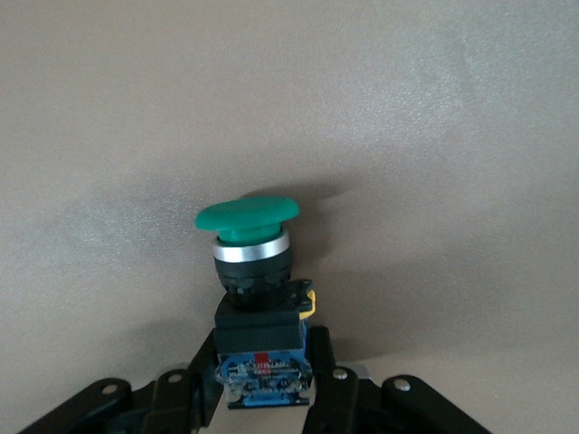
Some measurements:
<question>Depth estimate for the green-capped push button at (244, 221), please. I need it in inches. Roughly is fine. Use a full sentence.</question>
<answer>The camera is separated from the green-capped push button at (244, 221) by 5in.</answer>
